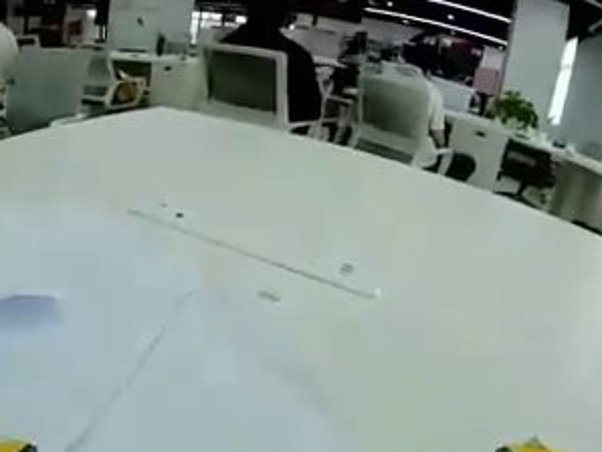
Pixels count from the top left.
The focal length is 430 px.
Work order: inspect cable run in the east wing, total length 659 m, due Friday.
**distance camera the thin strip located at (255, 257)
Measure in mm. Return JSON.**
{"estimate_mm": 418}

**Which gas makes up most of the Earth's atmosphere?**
Nitrogen

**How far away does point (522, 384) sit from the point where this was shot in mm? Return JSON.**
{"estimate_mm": 301}

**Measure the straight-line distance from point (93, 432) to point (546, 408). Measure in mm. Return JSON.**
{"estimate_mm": 325}

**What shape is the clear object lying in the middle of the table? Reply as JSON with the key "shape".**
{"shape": "long, thin and straight"}

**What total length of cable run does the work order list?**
The work order lists a total length of 659 m.

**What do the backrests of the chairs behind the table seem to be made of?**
Mesh in plastic frames

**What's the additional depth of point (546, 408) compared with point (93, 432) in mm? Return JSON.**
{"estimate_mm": 81}

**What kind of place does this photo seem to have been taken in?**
It looks like an open-plan office with desks, chairs and people sitting in the background.

